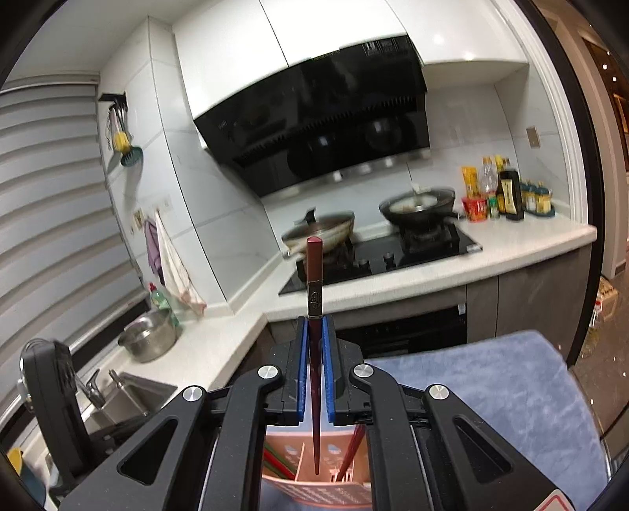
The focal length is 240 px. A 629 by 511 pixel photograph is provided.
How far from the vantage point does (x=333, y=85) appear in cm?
68.6

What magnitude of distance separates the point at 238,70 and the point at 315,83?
12.69 inches

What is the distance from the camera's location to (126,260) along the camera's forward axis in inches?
35.16

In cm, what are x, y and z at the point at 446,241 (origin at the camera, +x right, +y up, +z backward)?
(48.1, 8.5, -80.7)

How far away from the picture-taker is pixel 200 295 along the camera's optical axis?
2.891ft

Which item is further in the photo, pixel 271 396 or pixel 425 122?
pixel 425 122

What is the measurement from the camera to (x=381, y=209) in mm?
937

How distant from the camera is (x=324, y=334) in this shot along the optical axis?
0.342ft

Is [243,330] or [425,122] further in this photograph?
[425,122]

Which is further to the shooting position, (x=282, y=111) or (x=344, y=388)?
(x=282, y=111)

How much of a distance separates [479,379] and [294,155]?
106.1 centimetres

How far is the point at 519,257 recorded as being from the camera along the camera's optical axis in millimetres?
554

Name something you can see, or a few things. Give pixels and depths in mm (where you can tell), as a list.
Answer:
- dark red chopstick (315, 270): 102 mm
- sink (130, 393): 583 mm
- blue cloth (491, 393): 289 mm
- basket (299, 489)

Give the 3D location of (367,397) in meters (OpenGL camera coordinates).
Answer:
(0.017, -0.043, -0.069)

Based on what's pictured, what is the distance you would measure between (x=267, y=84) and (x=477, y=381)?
1037 mm

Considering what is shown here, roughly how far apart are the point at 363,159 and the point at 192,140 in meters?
0.757

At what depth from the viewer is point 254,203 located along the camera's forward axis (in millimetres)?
1211

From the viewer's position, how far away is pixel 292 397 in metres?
0.070
